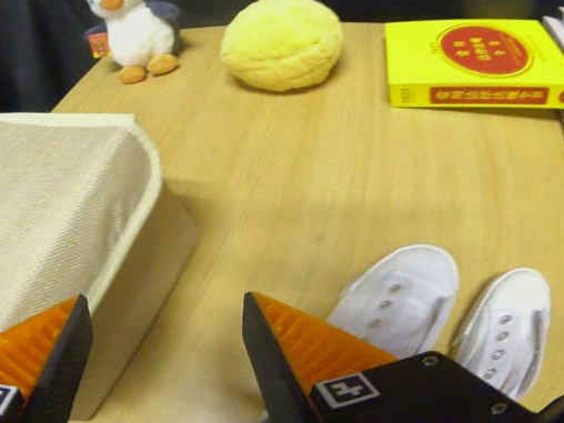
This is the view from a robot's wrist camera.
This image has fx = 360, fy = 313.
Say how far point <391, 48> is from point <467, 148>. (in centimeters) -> 18.2 cm
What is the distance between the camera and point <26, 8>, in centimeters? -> 56.6 cm
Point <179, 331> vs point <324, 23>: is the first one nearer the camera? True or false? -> true
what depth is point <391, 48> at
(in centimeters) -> 43.2 cm
